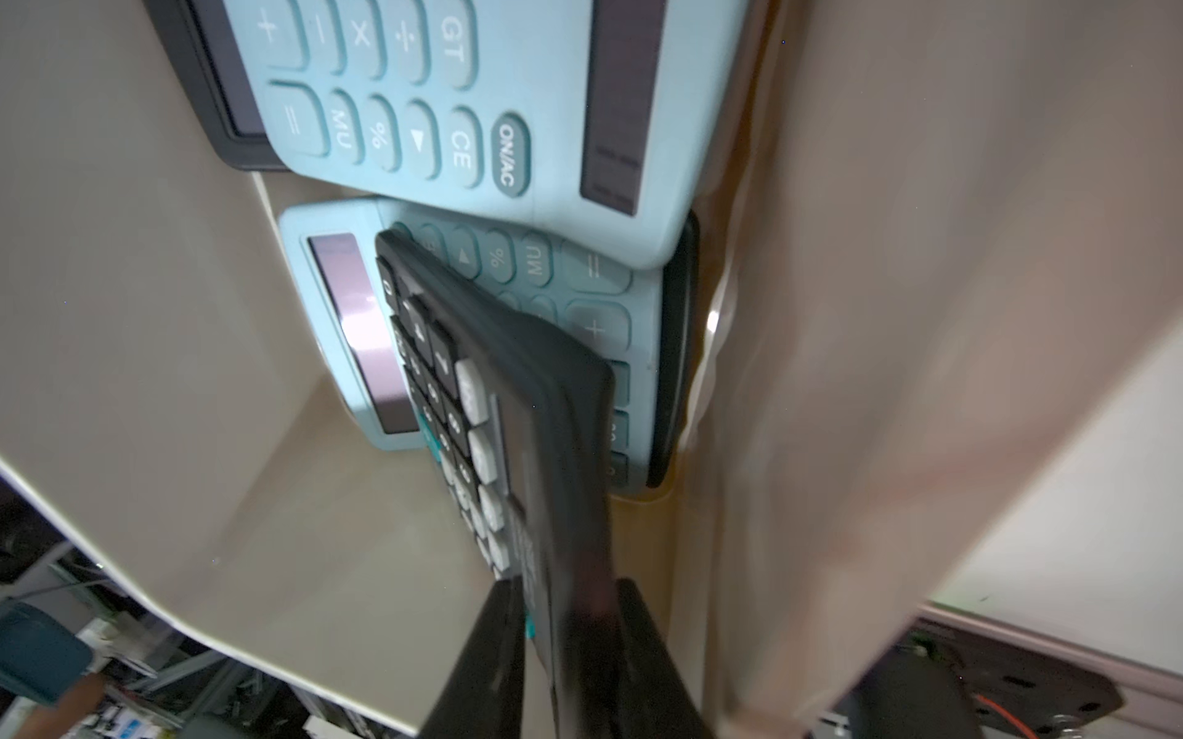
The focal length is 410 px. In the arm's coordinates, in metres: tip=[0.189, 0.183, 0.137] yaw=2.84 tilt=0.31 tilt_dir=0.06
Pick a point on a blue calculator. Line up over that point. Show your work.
Blue calculator: pixel (595, 300)
Where the gripper would land: (574, 605)
Offset right in the image ≈ -0.015 m (as if seen from straight overhead; perspective puts the point's pixel right of the landing spot)
Offset up in the image ≈ 0.036 m
Image right, in the arm's axes = (cos(yaw), sin(yaw)) = (cos(2.84), sin(2.84)) = (-0.955, 0.297)
Image up, in the arm's axes = (-sin(yaw), cos(yaw)) = (-0.297, -0.955)
Move = offset right * image right + offset up * image up = -0.015 * (-0.955, 0.297) + 0.036 * (-0.297, -0.955) = (0.004, -0.039) m
Target = tip + move = (0.189, 0.183) + (0.004, -0.039) = (0.193, 0.144) m
Length of the move = sqrt(0.004^2 + (-0.039)^2) = 0.039 m
Lined up already (within 0.02 m)? 0.039 >= 0.02, so no
